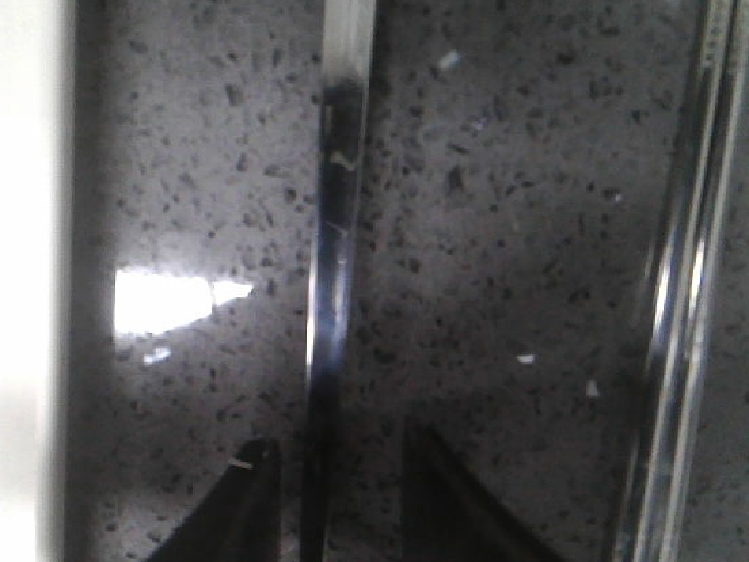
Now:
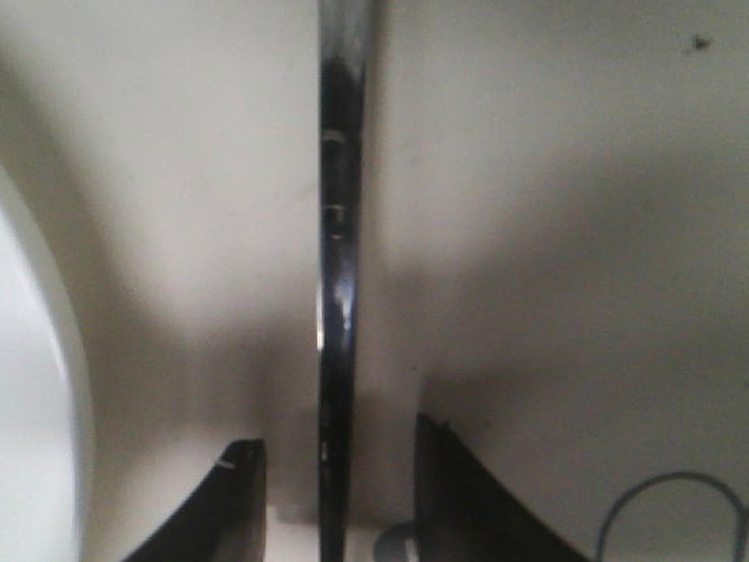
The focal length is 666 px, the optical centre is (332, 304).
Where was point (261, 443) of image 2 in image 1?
on the gripper
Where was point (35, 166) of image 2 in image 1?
out of view
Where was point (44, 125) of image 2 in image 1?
out of view
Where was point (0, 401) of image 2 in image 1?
out of view
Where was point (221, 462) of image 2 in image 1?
on the gripper
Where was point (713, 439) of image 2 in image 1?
out of view
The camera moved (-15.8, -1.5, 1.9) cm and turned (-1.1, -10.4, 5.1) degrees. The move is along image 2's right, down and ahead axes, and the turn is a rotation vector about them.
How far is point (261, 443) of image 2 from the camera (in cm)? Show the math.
Match in image 1: it moves with the camera, so can't triangulate
Depth by eye: about 10.9 cm
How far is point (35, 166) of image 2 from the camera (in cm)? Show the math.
Match in image 1: out of view, so can't triangulate
Depth by eye: about 12.3 cm
